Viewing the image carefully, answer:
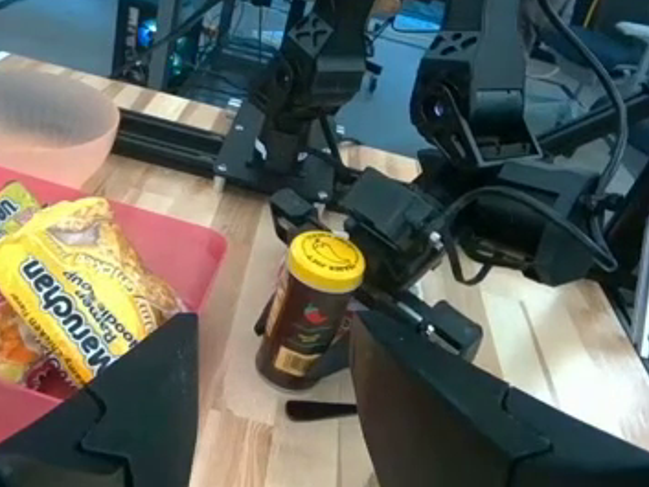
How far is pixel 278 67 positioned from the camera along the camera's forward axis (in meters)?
0.563

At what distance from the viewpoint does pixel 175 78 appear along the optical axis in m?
2.283

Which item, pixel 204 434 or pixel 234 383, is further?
pixel 234 383

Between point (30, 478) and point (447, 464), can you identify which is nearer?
point (30, 478)

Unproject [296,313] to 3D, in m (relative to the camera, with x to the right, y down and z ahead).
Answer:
(-0.019, 0.045, 0.385)

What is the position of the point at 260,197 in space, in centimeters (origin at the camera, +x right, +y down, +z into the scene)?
(-6.9, -4.8, 62.3)

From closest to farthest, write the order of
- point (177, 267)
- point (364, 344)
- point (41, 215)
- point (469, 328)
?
point (364, 344), point (41, 215), point (469, 328), point (177, 267)

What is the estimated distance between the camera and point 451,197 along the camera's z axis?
1.416 feet

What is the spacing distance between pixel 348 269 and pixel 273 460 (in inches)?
5.07

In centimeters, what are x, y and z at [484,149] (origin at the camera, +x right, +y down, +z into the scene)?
(10.6, -6.4, 42.6)

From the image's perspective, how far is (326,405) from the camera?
42.2 cm

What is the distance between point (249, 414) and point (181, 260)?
0.125 m

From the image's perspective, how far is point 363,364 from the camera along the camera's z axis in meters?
0.102

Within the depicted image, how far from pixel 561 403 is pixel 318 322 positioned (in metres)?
0.234

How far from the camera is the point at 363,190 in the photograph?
392 mm

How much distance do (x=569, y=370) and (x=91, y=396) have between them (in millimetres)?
531

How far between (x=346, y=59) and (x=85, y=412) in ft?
1.706

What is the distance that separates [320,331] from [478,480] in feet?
1.064

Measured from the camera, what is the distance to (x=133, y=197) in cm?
55.8

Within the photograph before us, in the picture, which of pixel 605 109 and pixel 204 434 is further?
pixel 605 109

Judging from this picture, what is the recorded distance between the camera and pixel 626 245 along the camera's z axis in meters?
0.649

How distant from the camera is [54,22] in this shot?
3096mm

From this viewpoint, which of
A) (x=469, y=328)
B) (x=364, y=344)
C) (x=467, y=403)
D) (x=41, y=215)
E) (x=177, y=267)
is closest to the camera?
(x=467, y=403)
